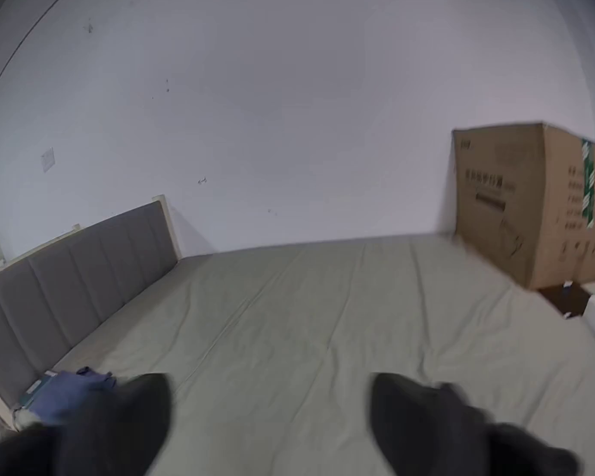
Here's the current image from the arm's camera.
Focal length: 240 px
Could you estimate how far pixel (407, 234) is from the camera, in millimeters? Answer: 1132mm
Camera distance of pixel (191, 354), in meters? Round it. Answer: 0.51m
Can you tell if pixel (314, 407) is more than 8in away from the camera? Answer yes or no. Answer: Yes
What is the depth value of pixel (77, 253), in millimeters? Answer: 629mm
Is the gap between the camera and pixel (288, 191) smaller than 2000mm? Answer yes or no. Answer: Yes
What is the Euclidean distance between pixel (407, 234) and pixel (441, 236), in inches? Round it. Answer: 7in
